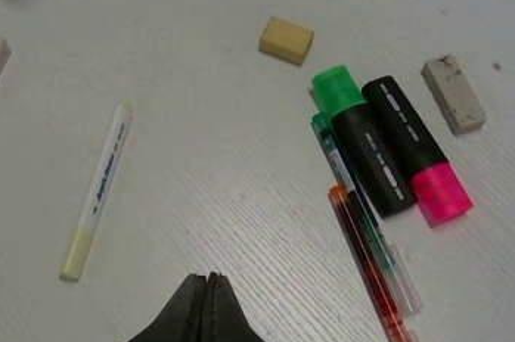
The pink-ended highlighter at pixel (x=416, y=148), left or right of the fingertips, and how much?
0.12 meters right
The green-ended highlighter at pixel (x=362, y=136), left or right of the fingertips, and how much?
0.09 meters right
The white pen at pixel (x=96, y=190), left or right of the fingertips, and how much?
0.08 meters left
The beige eraser at pixel (x=287, y=40), left or right of the fingertips, and how much?
0.04 meters right
The red pen at pixel (x=369, y=261), left or right of the fingertips, and how much?
0.09 meters right
The grey eraser at pixel (x=453, y=93), left or right of the fingertips, and how much?
0.15 meters right
how far forward must the claw go to be level with the pink-ended highlighter at pixel (x=416, y=148)
~0.18 meters
Please estimate how far the grey eraser at pixel (x=453, y=93) lies ahead of the gripper tips along its pointing axis.
~0.23 meters
